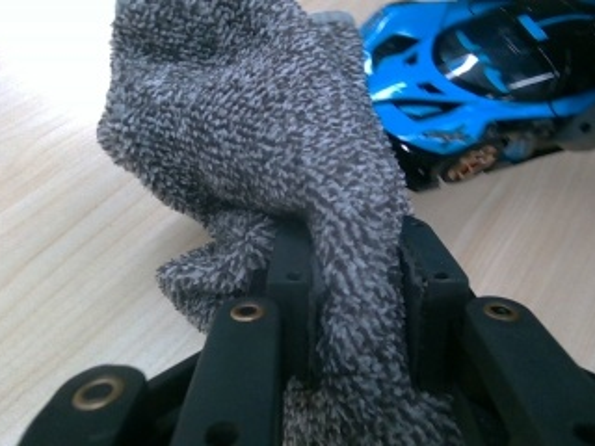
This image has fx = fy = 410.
The estimated depth of the point at (449, 348) from the camera is 0.070 m.
The depth of the point at (86, 313) is 0.169 m.
The distance between the camera and the point at (437, 406) comes out to 0.070 m.
In the comparison between the point at (118, 342) and the point at (79, 71), the closer to the camera is the point at (118, 342).
A straight line from the point at (118, 342) to the point at (79, 71) would be 0.161 m long.
Relative to the camera, the point at (51, 95) sits at a depth of 0.225 m.
